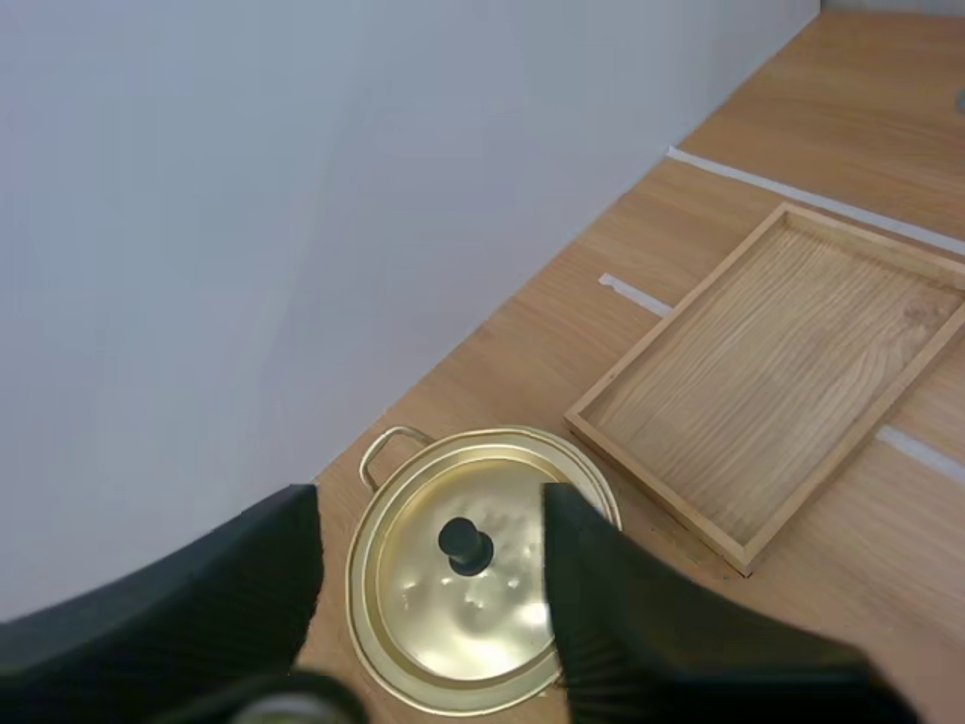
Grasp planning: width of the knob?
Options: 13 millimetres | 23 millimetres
23 millimetres
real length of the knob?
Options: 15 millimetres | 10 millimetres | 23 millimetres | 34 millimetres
34 millimetres
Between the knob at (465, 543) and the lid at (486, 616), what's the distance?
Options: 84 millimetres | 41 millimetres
41 millimetres
